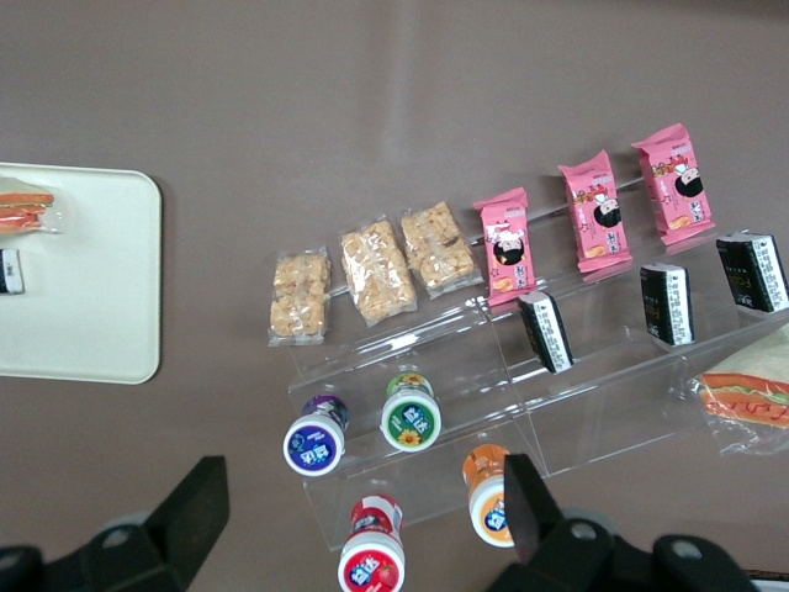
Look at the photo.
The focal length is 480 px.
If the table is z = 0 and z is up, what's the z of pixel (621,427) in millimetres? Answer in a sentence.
Relative to the table, the height of pixel (621,427) is 19 mm.

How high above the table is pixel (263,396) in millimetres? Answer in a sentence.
Relative to the table, the height of pixel (263,396) is 0 mm.

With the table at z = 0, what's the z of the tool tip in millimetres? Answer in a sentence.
The tool tip's height over the table is 442 mm.

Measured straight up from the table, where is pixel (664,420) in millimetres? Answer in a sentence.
Pixel (664,420) is 22 mm above the table.

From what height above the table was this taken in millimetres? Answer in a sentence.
The camera is 590 mm above the table.

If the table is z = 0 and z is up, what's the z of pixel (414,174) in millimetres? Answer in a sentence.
Measured up from the table, pixel (414,174) is at 0 mm.

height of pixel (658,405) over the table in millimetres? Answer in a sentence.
Relative to the table, the height of pixel (658,405) is 16 mm.

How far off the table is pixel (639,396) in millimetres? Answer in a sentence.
Pixel (639,396) is 20 mm above the table.

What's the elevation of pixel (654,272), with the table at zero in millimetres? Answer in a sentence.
Relative to the table, the height of pixel (654,272) is 125 mm.

